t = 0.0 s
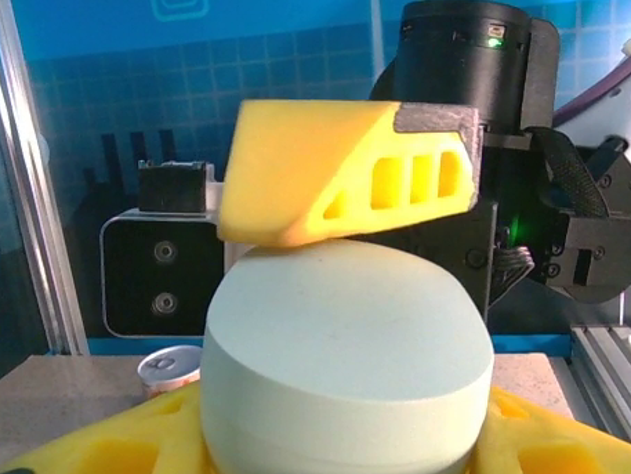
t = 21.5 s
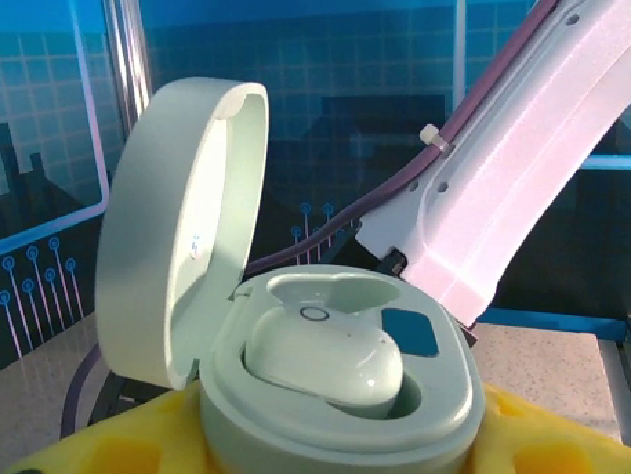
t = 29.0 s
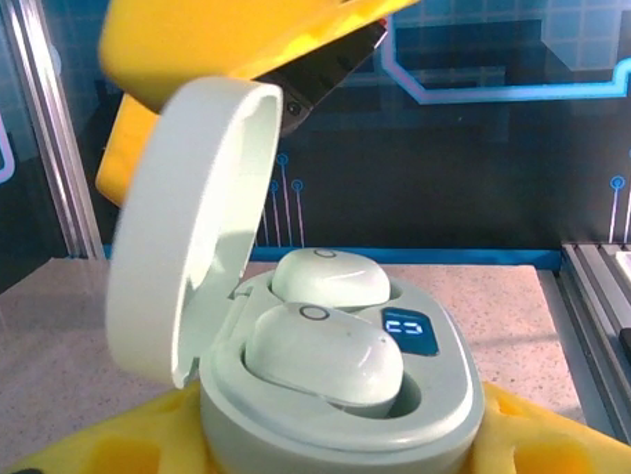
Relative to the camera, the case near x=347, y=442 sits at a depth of 5.9 centimetres.
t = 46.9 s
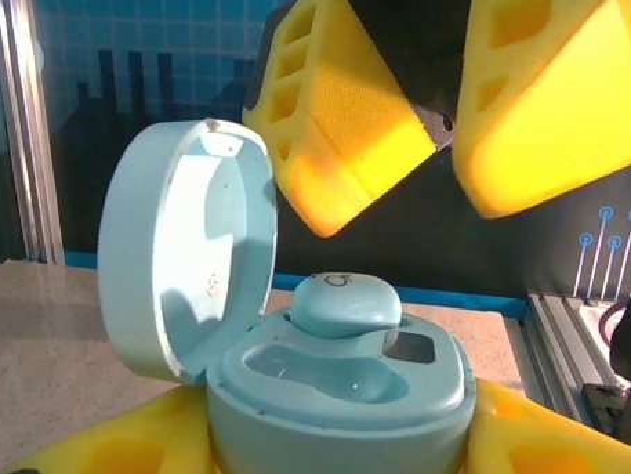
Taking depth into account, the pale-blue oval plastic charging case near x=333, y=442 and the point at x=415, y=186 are 67.3 centimetres apart.
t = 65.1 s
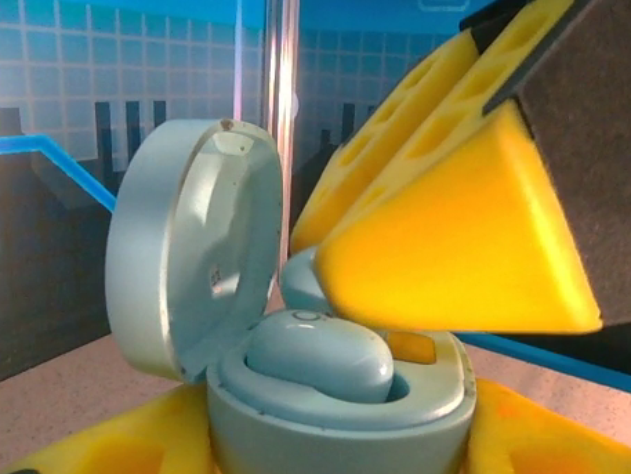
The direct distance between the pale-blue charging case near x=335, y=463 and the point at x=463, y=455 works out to 2.0 centimetres.
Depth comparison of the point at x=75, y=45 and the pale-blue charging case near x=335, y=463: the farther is the point at x=75, y=45.
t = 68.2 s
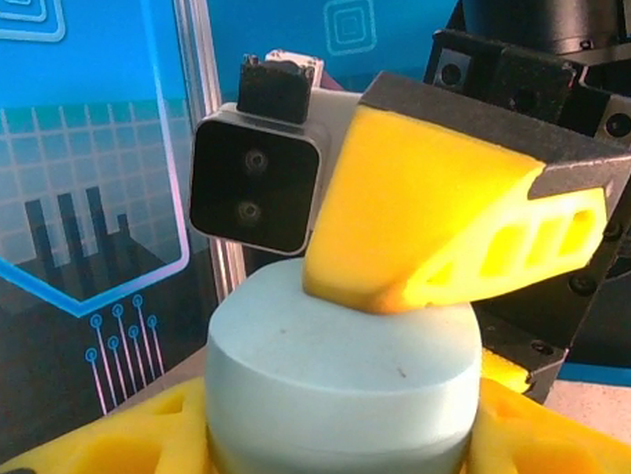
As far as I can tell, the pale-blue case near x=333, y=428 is 6.3 centimetres from the camera.
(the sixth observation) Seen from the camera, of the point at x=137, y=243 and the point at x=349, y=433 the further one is the point at x=137, y=243.
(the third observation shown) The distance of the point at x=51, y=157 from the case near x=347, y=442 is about 84.8 centimetres.
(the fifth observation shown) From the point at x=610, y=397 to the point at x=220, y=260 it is 66.9 centimetres.
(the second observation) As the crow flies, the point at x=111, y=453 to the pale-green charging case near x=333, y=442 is 2.9 centimetres.
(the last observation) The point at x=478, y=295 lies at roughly 8.8 centimetres from the camera.
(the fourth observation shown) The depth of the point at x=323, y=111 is 12.5 centimetres.
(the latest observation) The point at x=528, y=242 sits 8.8 centimetres from the camera.
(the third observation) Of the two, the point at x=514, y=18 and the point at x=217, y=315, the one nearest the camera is the point at x=217, y=315.
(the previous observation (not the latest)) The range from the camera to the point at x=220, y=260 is 9.6 centimetres.
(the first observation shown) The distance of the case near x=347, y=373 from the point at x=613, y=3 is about 67.7 centimetres.
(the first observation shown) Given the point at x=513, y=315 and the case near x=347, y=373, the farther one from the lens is the point at x=513, y=315.
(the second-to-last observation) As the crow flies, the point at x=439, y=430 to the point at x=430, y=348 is 2.2 centimetres.
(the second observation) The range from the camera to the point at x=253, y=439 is 6.6 centimetres.
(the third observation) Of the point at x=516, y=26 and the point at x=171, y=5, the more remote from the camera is the point at x=516, y=26.
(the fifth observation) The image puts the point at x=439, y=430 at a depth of 6.6 centimetres.
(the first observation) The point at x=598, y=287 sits 23.5 centimetres from the camera.
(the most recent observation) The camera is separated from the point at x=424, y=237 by 7.9 centimetres.
